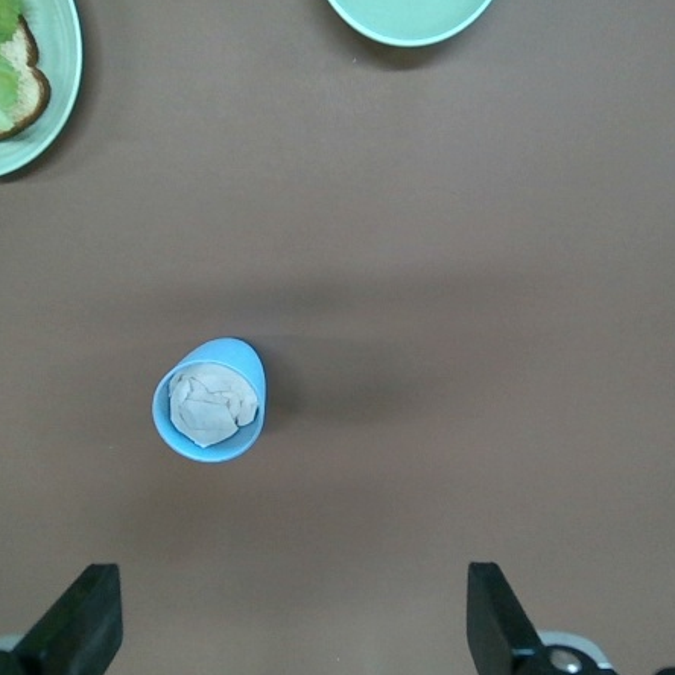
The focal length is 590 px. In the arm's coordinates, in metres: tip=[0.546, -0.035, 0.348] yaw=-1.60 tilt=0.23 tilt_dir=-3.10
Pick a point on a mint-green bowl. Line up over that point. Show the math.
Mint-green bowl: pixel (397, 12)
Going straight down, the gripper lands at: (313, 296)
Offset right in the image ~ 0.067 m
Offset up in the image ~ 0.211 m
Image right, in the arm's axes = (cos(yaw), sin(yaw)) = (cos(-1.60), sin(-1.60)) = (-0.029, -1.000)
Image up, in the arm's axes = (-sin(yaw), cos(yaw)) = (1.000, -0.029)
Move = offset right * image right + offset up * image up = 0.067 * (-0.029, -1.000) + 0.211 * (1.000, -0.029) = (0.209, -0.073) m
Goal = tip + move = (0.546, -0.035) + (0.209, -0.073) = (0.755, -0.108) m
Distance to move = sqrt(0.209**2 + (-0.073)**2) = 0.221 m
Lined up already (within 0.02 m)? 0.221 >= 0.02, so no
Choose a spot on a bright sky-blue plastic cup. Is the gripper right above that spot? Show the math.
Bright sky-blue plastic cup: pixel (228, 353)
Going straight down, the gripper lands at: (313, 296)
Offset right in the image ~ -0.064 m
Offset up in the image ~ -0.029 m
Image right, in the arm's axes = (cos(yaw), sin(yaw)) = (cos(-1.60), sin(-1.60)) = (-0.029, -1.000)
Image up, in the arm's axes = (-sin(yaw), cos(yaw)) = (1.000, -0.029)
Move = offset right * image right + offset up * image up = -0.064 * (-0.029, -1.000) + (-0.029) * (1.000, -0.029) = (-0.027, 0.065) m
Goal = tip + move = (0.546, -0.035) + (-0.027, 0.065) = (0.519, 0.030) m
Distance to move = sqrt((-0.027)**2 + 0.065**2) = 0.070 m
Lined up (within 0.02 m)? 0.070 >= 0.02, so no
